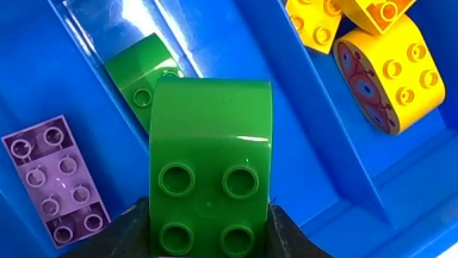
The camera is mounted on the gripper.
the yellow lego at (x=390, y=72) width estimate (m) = 0.045
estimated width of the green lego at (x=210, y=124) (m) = 0.031
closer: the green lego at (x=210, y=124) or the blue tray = green lego
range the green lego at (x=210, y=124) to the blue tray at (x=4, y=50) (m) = 0.158
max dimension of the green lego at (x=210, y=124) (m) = 0.048
